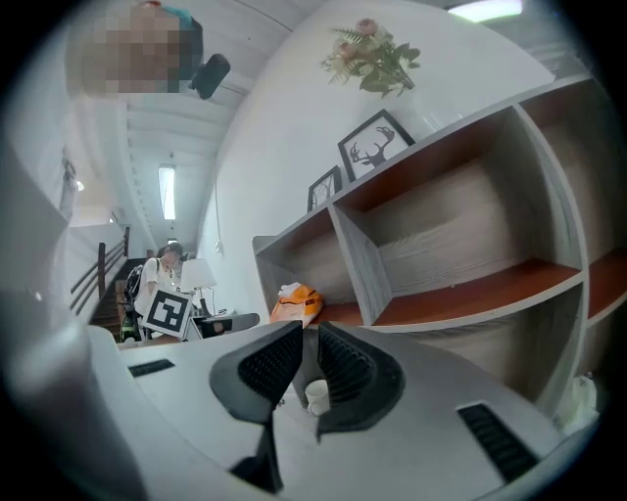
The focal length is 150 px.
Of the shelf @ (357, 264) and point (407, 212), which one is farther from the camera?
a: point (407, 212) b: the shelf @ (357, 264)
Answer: a
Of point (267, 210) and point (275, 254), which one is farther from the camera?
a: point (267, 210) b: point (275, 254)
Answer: a
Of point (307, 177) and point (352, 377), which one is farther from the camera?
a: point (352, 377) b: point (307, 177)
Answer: b
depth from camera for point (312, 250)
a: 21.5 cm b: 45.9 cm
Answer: b
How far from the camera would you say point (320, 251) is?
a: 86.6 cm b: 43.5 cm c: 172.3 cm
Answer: b
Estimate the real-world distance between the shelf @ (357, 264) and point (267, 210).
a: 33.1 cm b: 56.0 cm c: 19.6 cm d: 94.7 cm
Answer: b
